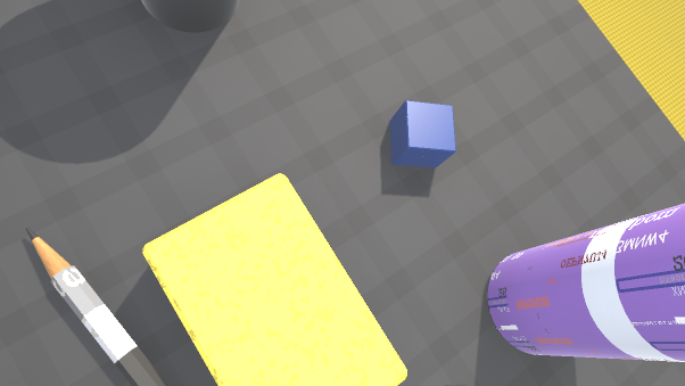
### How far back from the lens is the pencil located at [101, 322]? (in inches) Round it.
About 8 in.

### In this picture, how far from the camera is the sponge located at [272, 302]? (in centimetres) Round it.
About 20 cm.

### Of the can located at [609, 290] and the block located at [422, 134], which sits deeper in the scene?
The block.

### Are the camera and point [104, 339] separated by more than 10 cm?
Yes.

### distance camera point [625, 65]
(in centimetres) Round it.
About 33 cm.

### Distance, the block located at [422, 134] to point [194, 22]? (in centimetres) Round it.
About 13 cm.

